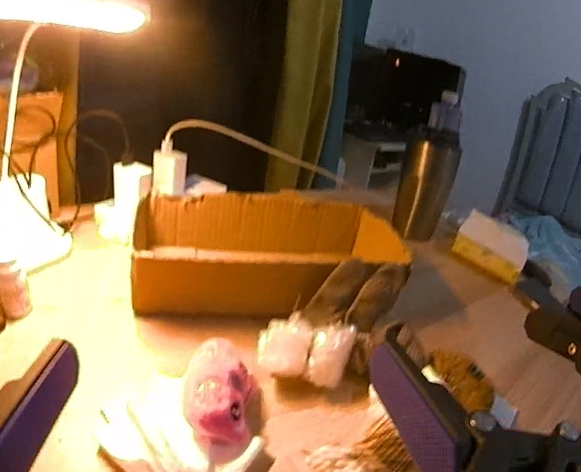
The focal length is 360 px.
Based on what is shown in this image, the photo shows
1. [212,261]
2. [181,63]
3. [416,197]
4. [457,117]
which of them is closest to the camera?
[212,261]

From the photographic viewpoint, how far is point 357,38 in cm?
146.2

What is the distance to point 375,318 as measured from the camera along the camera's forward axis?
27.6cm

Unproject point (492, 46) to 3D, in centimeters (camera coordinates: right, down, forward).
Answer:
(122.9, -107.1, 162.7)

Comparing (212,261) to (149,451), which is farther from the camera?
(212,261)

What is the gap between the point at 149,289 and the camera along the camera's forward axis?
0.267 m

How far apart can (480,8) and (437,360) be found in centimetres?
219.7

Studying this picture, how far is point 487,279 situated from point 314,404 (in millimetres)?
359

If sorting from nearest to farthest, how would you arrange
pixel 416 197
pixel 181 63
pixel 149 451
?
pixel 149 451 → pixel 416 197 → pixel 181 63

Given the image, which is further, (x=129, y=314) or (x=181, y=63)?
(x=181, y=63)

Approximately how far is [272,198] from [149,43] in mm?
725

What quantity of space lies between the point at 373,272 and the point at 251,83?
3.095ft

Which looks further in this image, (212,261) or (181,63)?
(181,63)

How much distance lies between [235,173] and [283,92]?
1.040 feet

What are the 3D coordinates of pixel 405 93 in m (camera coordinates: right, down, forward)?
(0.636, -0.745, 1.736)

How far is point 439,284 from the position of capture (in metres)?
0.434

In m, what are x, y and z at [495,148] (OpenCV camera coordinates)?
(1.243, -0.510, 1.835)

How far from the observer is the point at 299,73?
0.940 metres

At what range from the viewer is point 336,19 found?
37.76 inches

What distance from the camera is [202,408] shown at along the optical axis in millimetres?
181

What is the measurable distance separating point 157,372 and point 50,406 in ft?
0.577

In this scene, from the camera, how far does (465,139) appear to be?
1.894 m

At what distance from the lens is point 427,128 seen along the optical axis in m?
0.499
